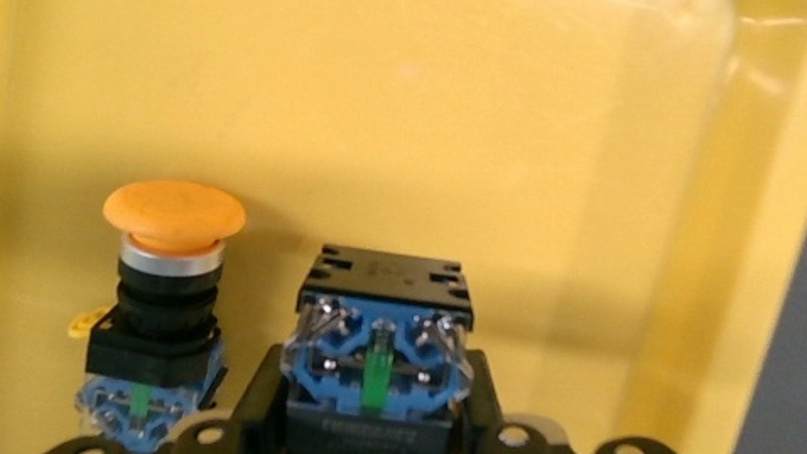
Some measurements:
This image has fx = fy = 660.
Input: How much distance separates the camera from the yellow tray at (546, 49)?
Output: About 0.202 m.
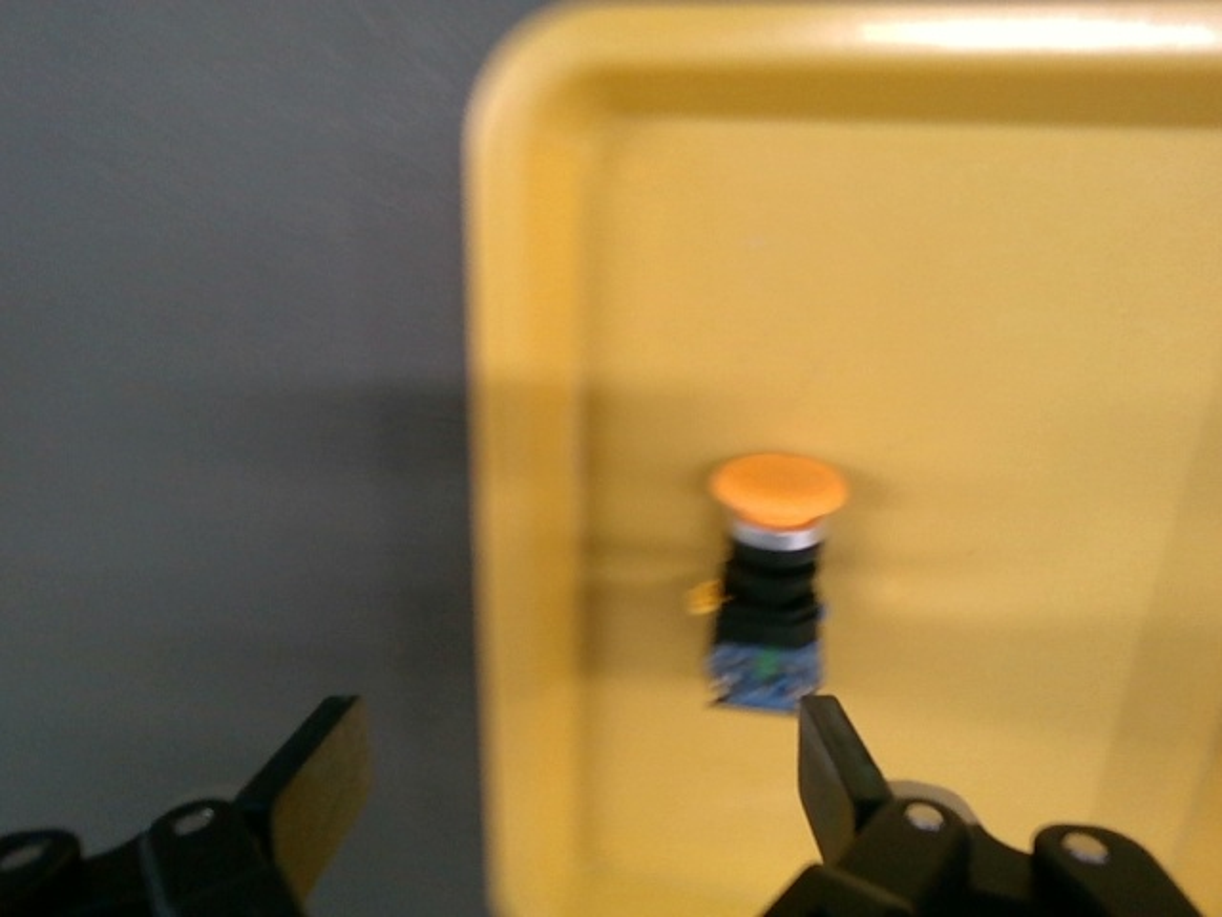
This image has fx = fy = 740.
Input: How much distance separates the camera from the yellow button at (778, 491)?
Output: About 0.214 m.
